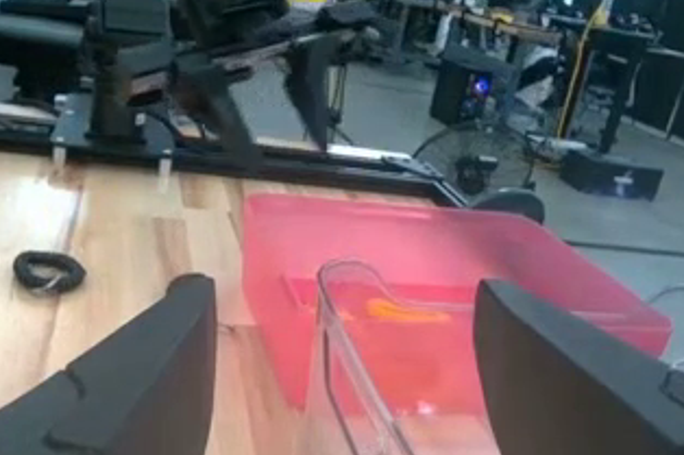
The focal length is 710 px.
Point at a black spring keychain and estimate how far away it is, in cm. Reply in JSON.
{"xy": [46, 271], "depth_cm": 49.7}
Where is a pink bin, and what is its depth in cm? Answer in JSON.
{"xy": [434, 249], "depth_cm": 59.0}
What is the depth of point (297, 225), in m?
0.551
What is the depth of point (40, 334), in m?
0.431
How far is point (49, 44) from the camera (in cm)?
102.6
